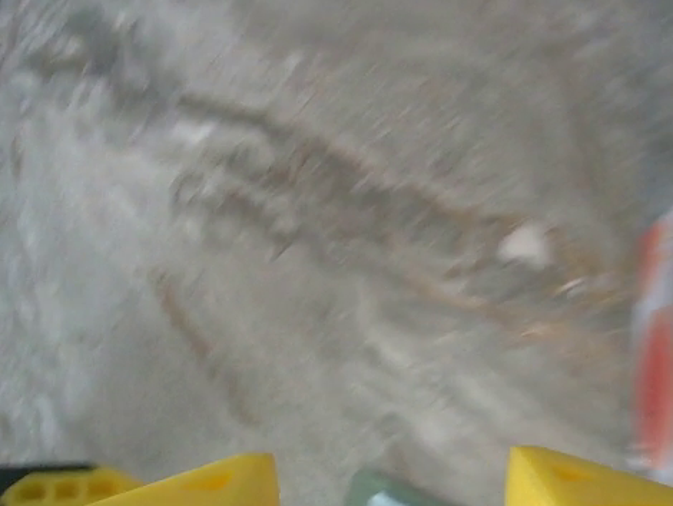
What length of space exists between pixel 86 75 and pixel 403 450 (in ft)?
1.194

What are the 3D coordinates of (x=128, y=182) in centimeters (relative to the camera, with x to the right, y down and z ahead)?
(-13.8, -4.7, 38.6)

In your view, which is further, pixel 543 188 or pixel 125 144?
pixel 125 144

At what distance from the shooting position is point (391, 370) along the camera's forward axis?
0.848 feet

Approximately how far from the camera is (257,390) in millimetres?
296

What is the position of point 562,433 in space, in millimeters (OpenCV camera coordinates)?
(90, 72, 214)

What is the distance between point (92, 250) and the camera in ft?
1.283

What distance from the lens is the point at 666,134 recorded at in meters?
0.216

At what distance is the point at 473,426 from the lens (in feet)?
0.765

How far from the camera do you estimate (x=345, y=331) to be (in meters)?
0.275

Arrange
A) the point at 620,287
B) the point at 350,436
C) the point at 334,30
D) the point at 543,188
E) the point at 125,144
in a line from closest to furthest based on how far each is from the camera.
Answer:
the point at 620,287 < the point at 543,188 < the point at 350,436 < the point at 334,30 < the point at 125,144

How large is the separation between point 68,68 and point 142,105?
10.4 centimetres

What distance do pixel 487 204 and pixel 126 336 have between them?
0.236 m

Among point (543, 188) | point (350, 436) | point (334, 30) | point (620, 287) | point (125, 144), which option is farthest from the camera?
point (125, 144)

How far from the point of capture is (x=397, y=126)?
0.284 metres

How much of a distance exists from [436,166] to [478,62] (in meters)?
0.055

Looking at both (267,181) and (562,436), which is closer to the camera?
(562,436)

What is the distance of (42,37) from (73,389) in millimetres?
296

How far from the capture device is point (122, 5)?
434mm

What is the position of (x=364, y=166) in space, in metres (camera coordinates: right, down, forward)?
(0.015, -0.044, 0.290)

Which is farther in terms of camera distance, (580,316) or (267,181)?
(267,181)

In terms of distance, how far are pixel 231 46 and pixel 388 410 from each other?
0.246 m

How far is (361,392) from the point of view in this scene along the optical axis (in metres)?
0.264
